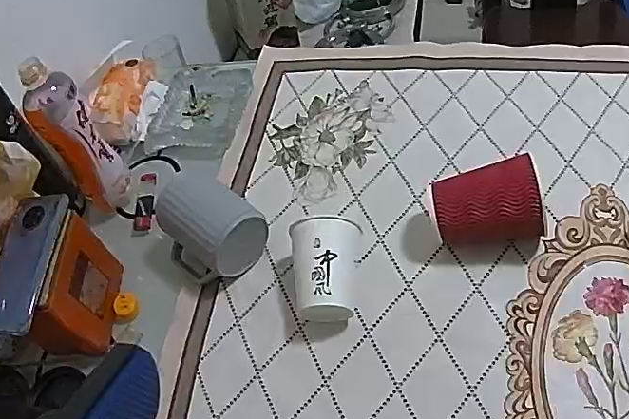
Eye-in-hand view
- If some code reports x(the grey ribbed cup at (215, 231)) < x(the red ribbed cup at (486, 199)) for this photo, which way across the image, right or left, does its x-axis run?
= right
- From the camera's own point of view, is the orange box at (75, 297) toward its left or right?
= left
- Which direction, right or left, is a sideways-moving arm going if it passes over the red ribbed cup at (486, 199) before the grey ribbed cup at (215, 231)?
= left
